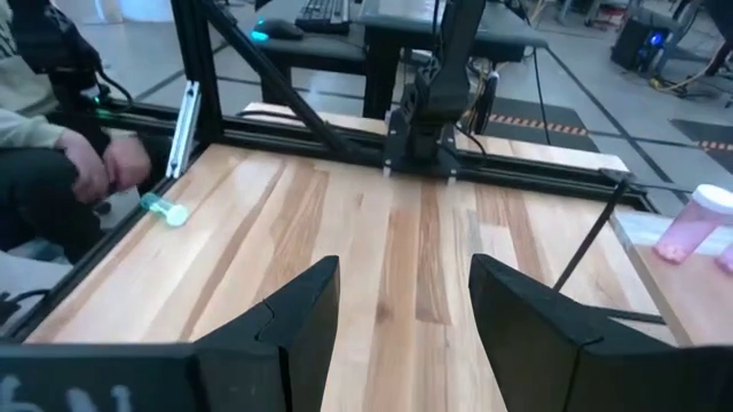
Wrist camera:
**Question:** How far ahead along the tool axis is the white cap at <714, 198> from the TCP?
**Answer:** 15.2 centimeters forward.

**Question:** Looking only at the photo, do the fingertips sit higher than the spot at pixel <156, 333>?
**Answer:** Yes.

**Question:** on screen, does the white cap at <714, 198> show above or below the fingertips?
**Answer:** In the photo, the white cap at <714, 198> is above the fingertips.

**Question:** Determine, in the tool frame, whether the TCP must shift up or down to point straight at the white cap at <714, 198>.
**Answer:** Move the gripper down.

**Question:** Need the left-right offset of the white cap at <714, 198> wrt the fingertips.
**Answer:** Something like 23.4 centimeters right.

